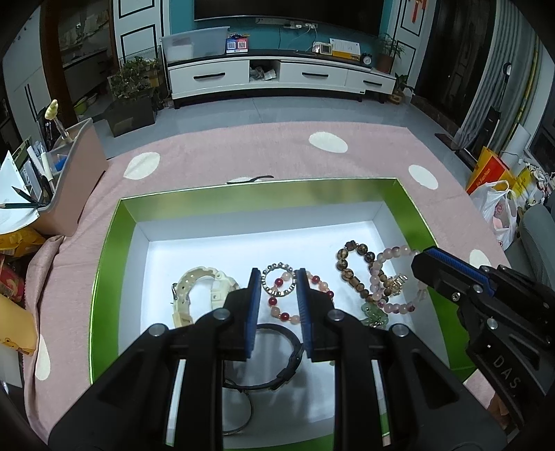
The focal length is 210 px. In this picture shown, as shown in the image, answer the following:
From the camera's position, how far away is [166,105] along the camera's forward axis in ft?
4.528

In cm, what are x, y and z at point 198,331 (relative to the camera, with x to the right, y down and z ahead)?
(-2.9, 4.1, 6.6)

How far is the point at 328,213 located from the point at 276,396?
0.603 feet

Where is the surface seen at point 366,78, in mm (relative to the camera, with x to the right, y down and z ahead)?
(804, -1281, 1491)

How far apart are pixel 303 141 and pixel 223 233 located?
0.221 metres

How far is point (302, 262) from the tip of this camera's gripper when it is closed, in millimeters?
84

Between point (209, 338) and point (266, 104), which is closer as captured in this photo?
point (209, 338)

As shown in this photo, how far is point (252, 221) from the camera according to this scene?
20.9 cm

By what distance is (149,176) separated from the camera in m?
0.275

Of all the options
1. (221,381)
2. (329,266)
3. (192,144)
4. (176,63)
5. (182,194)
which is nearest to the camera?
(221,381)

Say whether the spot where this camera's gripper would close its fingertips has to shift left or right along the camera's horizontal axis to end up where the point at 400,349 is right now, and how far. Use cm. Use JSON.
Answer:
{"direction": "right", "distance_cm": 4.2}

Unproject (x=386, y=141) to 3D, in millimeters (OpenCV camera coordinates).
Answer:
(230, -166, 387)

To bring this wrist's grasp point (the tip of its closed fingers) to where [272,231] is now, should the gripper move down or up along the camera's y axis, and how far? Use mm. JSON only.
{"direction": "up", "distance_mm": 22}

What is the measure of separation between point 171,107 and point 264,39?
0.971 m

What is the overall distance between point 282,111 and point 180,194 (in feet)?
4.702

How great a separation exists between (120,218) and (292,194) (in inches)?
6.21

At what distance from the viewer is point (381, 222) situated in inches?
8.96

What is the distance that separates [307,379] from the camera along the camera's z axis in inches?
5.55

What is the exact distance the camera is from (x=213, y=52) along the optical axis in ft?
3.692

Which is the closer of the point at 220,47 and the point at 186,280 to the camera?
the point at 186,280

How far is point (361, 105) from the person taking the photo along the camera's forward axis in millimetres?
1638

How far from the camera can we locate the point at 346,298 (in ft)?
0.620

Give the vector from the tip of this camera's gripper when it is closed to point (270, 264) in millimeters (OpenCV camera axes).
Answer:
(-6, 9, 75)

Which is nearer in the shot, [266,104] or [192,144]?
[192,144]

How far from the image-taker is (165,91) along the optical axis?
1.308m

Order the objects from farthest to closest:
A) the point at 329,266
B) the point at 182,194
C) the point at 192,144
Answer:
the point at 192,144, the point at 329,266, the point at 182,194

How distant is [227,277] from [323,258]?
10.2cm
